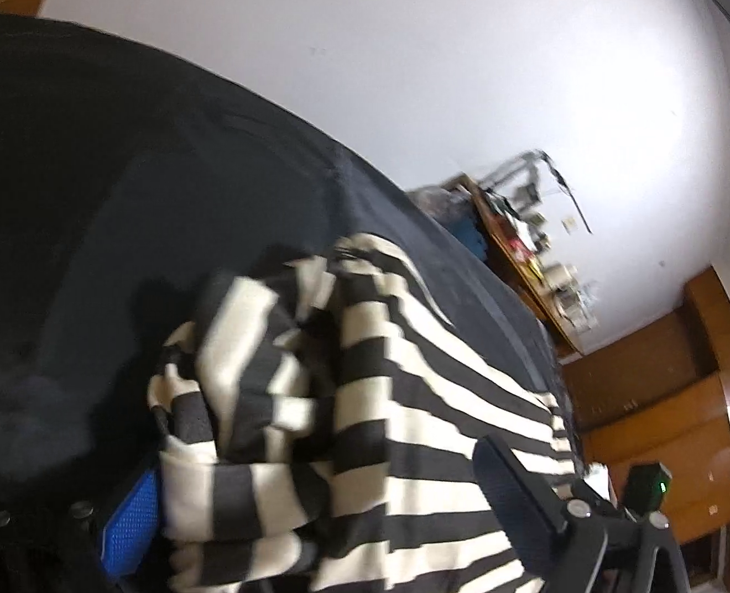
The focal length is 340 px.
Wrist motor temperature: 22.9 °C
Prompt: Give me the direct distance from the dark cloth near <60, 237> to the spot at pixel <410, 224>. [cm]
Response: 29.3 cm

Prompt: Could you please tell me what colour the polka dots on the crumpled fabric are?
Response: It has black and cream stripes, not polka dots.

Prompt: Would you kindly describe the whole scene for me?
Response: A crumpled black and cream striped cloth lies on a large dark surface, with the gripper's two fingers in the foreground. Behind it, a pale wall holds a cluttered wooden shelf, and brown wooden furniture stands at the right. The view is tilted.

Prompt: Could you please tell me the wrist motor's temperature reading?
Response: 22.9 °C

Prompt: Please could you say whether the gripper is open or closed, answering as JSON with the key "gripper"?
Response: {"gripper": "open"}

